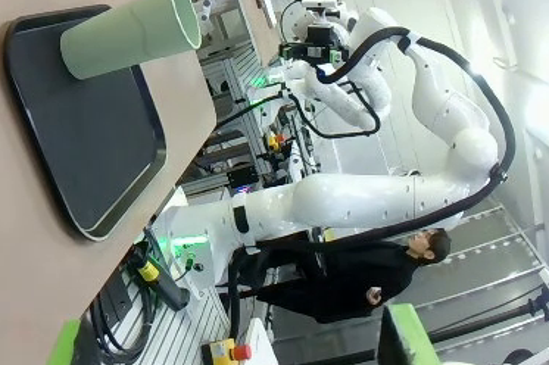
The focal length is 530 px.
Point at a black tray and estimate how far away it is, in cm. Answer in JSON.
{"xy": [96, 131], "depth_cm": 66.7}
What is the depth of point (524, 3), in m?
3.17
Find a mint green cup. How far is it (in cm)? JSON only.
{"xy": [152, 28], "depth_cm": 58.7}
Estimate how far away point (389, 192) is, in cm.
102.0
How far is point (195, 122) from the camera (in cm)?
108.1
